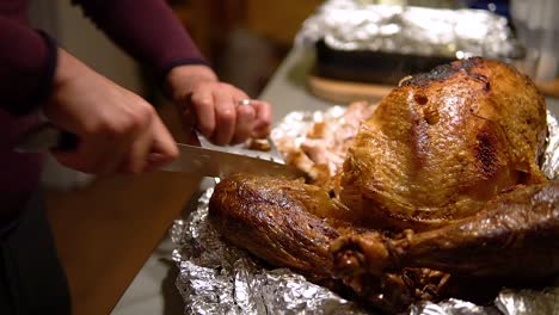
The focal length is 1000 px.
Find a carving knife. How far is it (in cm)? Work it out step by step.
Position in the image: (180, 165)
Opposite edges: (23, 139), (302, 172)
Apparent size = √((302 - 23)² + (172 - 139)²) = 281 px
Real size ≈ 30.0 cm
Distance = focal length × real size / apparent size = 1000 × 30.0 / 281 = 106.8 cm
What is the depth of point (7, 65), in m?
0.890
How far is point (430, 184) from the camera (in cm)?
95.3
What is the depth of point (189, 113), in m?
1.188
